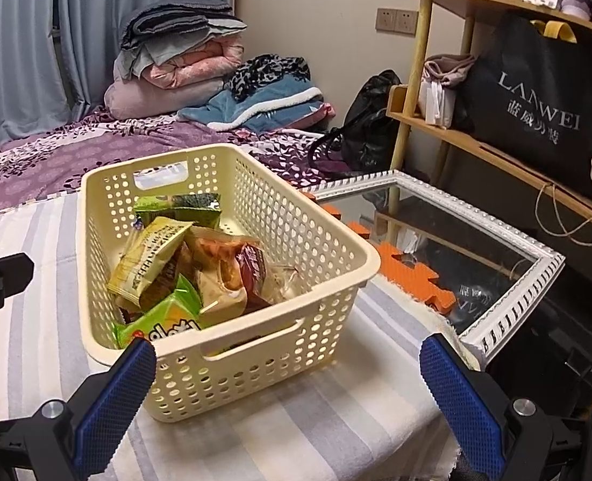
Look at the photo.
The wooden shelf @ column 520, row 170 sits 48.6 cm from the camera.
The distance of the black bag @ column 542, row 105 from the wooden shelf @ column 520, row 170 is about 13.0 cm.
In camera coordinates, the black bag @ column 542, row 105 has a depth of 40.2 cm.
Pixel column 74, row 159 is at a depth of 90.2 cm.
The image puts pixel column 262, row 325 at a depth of 16.9 cm.
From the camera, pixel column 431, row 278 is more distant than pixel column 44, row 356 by 14.6 cm.
